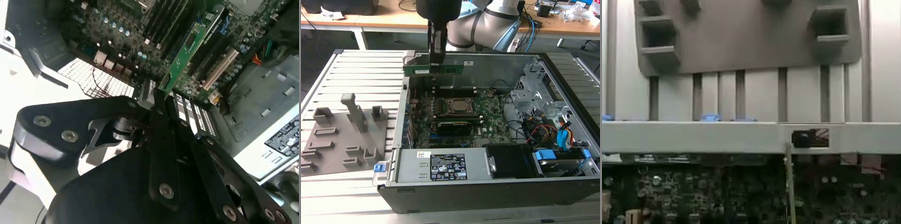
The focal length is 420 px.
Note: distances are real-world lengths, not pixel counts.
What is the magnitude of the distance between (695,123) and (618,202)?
0.181m

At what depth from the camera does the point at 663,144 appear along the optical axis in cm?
21.8

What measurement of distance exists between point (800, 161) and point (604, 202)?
0.547ft

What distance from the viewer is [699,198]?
0.363m

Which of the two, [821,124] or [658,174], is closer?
[821,124]

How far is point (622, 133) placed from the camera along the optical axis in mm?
219

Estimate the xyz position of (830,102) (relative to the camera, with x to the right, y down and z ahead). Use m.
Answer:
(0.075, -0.009, 0.393)

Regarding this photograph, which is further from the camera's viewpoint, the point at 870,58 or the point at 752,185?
the point at 870,58

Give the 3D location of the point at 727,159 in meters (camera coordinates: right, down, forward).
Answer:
(-0.015, 0.030, 0.266)

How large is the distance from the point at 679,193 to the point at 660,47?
0.124 meters

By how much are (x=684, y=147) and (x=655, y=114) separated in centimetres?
18.5

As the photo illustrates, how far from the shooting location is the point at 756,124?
220 mm

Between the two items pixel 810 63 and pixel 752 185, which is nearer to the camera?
pixel 752 185

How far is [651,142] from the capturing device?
21.8cm

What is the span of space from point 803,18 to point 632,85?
0.171 m

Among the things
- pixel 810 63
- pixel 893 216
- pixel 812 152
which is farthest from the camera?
pixel 810 63

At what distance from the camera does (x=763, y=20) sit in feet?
1.305

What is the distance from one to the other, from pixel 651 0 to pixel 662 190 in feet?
0.545

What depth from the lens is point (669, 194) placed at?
36.4cm

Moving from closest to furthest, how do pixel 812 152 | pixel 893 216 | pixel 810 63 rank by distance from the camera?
pixel 812 152
pixel 893 216
pixel 810 63

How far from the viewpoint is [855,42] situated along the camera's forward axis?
0.399 meters

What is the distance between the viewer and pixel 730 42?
39.5 cm

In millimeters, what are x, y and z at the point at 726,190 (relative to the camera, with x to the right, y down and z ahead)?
(-22, 69, 364)
